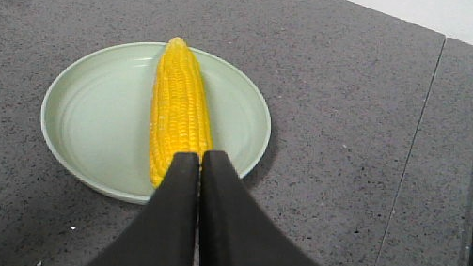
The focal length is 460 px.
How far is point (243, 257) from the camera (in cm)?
7.1
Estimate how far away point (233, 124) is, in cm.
40.3
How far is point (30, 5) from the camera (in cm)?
54.7
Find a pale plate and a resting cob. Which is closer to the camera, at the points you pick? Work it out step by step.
Pale plate: at (96, 103), depth ≈ 40.8 cm
Resting cob: at (180, 122), depth ≈ 35.9 cm
Comparison: 35.9 < 40.8
Closer: resting cob
